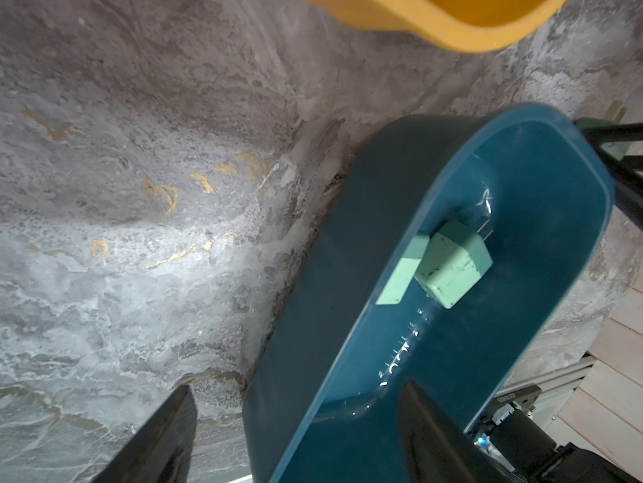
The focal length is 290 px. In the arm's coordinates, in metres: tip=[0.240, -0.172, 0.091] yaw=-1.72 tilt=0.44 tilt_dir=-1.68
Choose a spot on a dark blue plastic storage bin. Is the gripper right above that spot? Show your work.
Dark blue plastic storage bin: at (512, 167)
Going straight down, the gripper lands at: (238, 266)
Error right in the picture ≈ 0.164 m
Error up in the picture ≈ 0.039 m
Picture right, in the arm's axes = (cos(yaw), sin(yaw)) = (cos(-1.72), sin(-1.72)) = (-0.149, -0.989)
Picture up, in the arm's axes = (-sin(yaw), cos(yaw)) = (0.989, -0.149)
Move = error right × picture right + error up × picture up = 0.164 × (-0.149, -0.989) + 0.039 × (0.989, -0.149) = (0.014, -0.168) m
Goal = tip + move = (0.240, -0.172) + (0.014, -0.168) = (0.254, -0.340) m
Distance to move = √(0.014² + (-0.168)²) = 0.169 m
Lined up (within 0.02 m)? 0.169 ≥ 0.02, so no
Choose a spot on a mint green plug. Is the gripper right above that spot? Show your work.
Mint green plug: at (457, 262)
Going straight down, the gripper lands at: (238, 266)
Error right in the picture ≈ 0.132 m
Error up in the picture ≈ -0.015 m
Picture right, in the arm's axes = (cos(yaw), sin(yaw)) = (cos(-1.72), sin(-1.72)) = (-0.149, -0.989)
Picture up, in the arm's axes = (-sin(yaw), cos(yaw)) = (0.989, -0.149)
Move = error right × picture right + error up × picture up = 0.132 × (-0.149, -0.989) + (-0.015) × (0.989, -0.149) = (-0.035, -0.128) m
Goal = tip + move = (0.240, -0.172) + (-0.035, -0.128) = (0.205, -0.300) m
Distance to move = √((-0.035)² + (-0.128)²) = 0.133 m
Lined up (within 0.02 m)? 0.133 ≥ 0.02, so no
